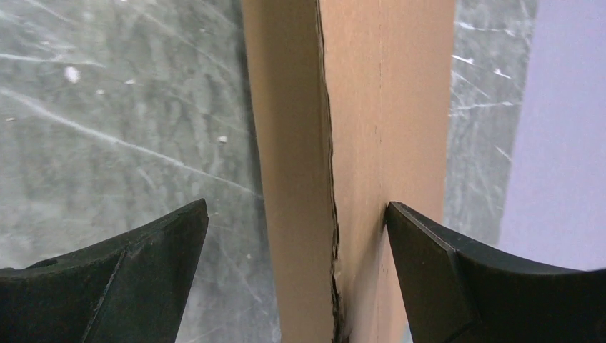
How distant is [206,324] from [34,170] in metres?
0.159

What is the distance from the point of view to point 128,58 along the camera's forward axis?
7.41 inches

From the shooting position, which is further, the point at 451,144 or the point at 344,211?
the point at 451,144

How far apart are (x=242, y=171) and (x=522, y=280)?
0.682 ft

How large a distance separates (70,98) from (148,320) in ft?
0.482

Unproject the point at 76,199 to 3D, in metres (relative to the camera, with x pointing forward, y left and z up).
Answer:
(0.184, 0.139, -0.018)

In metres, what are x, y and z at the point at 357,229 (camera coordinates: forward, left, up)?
(0.128, -0.020, -0.024)

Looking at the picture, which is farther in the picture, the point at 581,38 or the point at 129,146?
the point at 581,38

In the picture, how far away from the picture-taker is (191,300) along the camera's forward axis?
234 mm

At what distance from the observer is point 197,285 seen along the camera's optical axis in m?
0.235

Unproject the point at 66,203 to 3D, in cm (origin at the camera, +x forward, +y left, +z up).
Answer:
(18.2, 14.3, -2.0)

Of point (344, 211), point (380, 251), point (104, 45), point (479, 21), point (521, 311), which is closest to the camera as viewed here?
point (521, 311)

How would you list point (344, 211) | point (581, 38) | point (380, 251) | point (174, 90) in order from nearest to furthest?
1. point (344, 211)
2. point (380, 251)
3. point (174, 90)
4. point (581, 38)

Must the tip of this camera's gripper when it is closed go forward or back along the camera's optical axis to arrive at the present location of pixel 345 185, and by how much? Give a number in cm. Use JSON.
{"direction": "back", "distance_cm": 3.0}

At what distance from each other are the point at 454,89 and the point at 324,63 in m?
0.336

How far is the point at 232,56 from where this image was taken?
8.80 inches

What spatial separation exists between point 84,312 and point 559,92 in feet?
1.922

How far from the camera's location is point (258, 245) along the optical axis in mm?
259

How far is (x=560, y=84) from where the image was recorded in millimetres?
449

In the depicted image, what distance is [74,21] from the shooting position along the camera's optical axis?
6.75 inches

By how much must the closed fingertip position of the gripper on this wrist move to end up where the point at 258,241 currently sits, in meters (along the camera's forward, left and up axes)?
(0.109, 0.036, -0.041)

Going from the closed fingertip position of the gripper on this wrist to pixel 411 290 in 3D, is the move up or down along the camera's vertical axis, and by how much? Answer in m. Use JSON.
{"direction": "down", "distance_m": 0.025}

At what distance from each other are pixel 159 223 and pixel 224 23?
16.2cm

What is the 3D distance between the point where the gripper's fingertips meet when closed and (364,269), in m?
0.041

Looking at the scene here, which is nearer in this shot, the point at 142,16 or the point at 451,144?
the point at 142,16

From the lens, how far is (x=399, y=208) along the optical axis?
0.130 m

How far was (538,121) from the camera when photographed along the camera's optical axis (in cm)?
47.3
